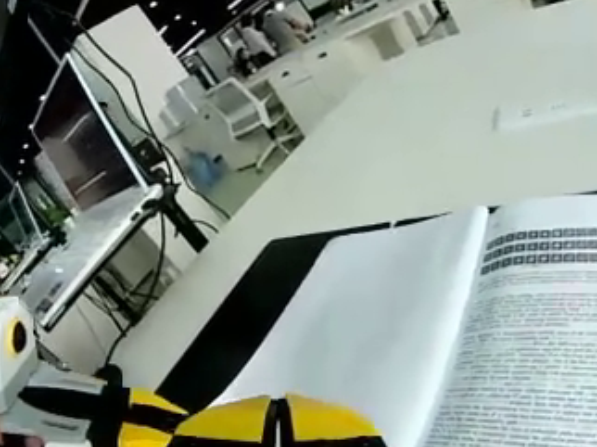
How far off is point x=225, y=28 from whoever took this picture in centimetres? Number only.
497.6

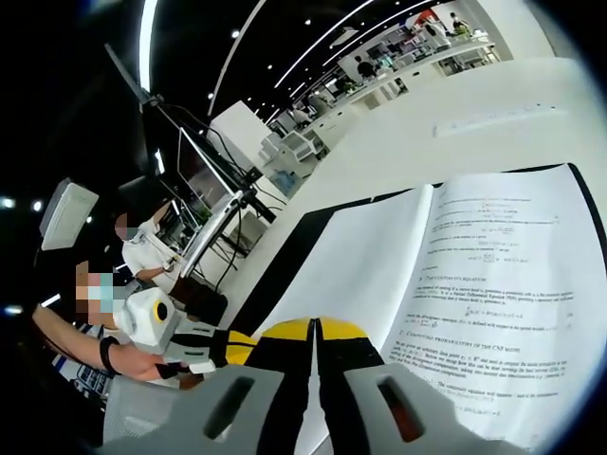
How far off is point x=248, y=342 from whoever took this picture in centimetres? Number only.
21.5

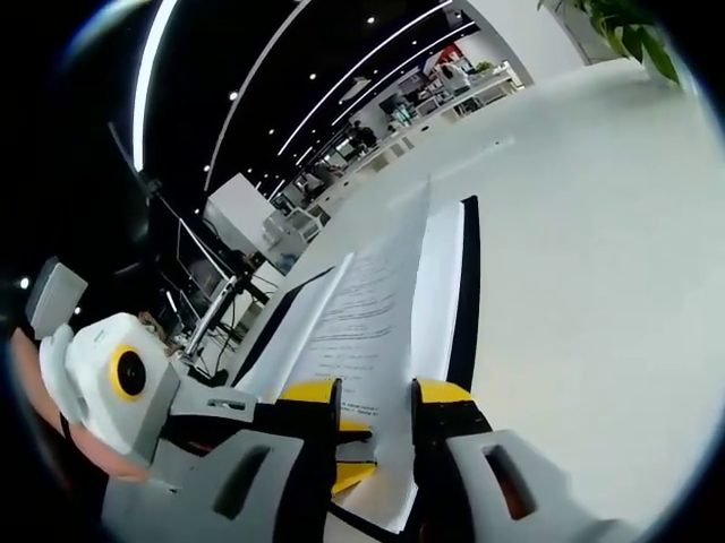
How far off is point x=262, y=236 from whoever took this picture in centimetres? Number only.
414.0

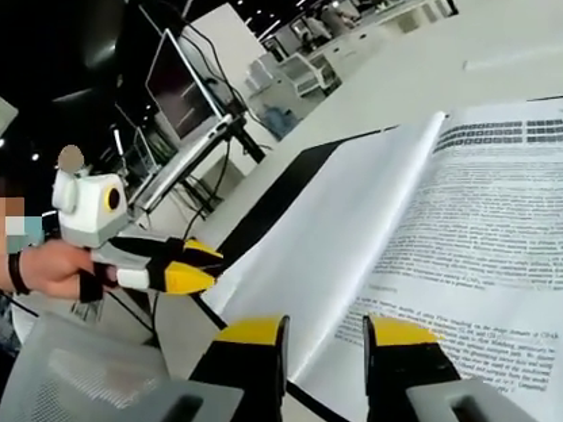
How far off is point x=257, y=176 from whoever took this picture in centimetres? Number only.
59.4

